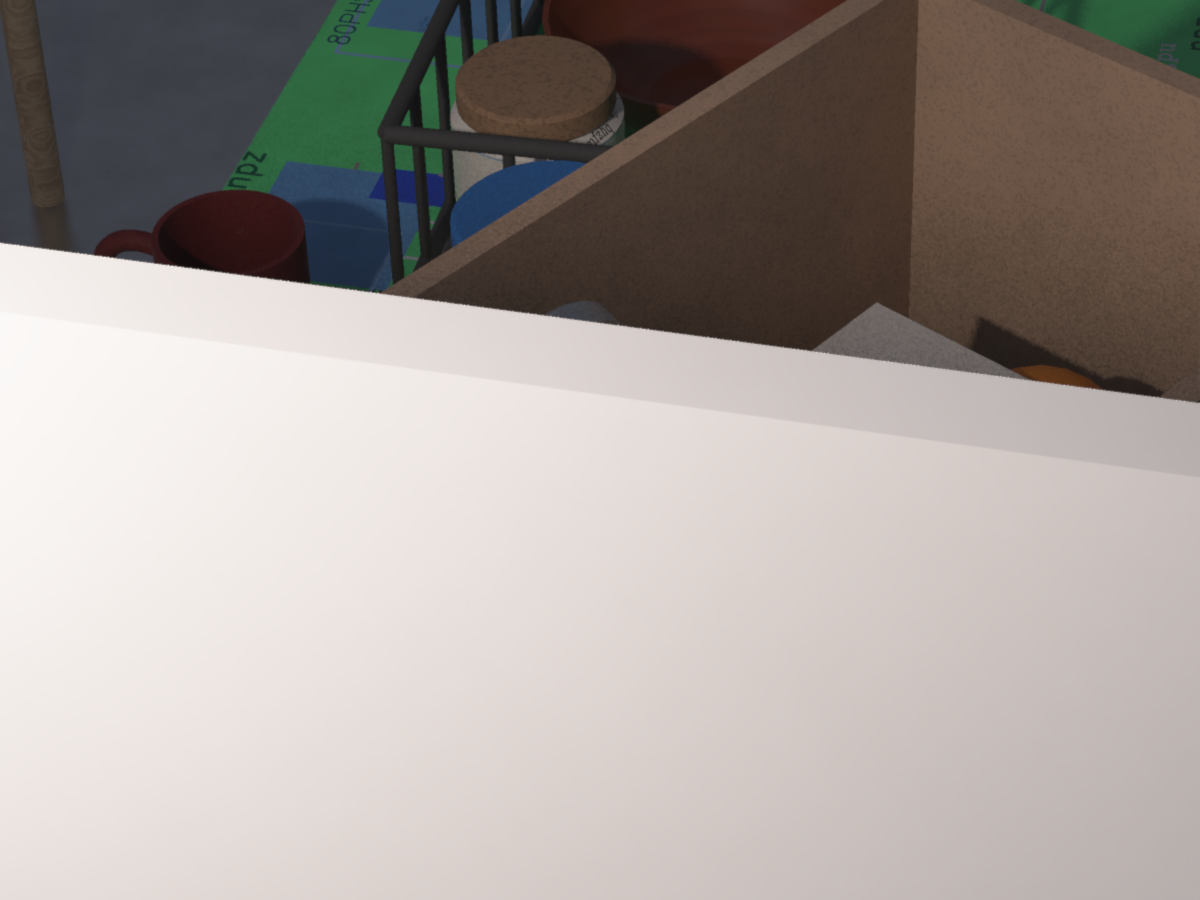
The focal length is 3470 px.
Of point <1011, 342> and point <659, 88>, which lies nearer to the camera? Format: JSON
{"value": "point <1011, 342>"}
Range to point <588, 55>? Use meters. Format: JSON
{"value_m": 1.61}
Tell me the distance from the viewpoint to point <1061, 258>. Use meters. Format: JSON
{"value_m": 1.44}
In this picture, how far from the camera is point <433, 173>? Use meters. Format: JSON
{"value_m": 1.71}
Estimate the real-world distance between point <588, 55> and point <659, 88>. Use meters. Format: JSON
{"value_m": 0.15}
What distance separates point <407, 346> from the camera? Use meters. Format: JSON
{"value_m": 0.61}
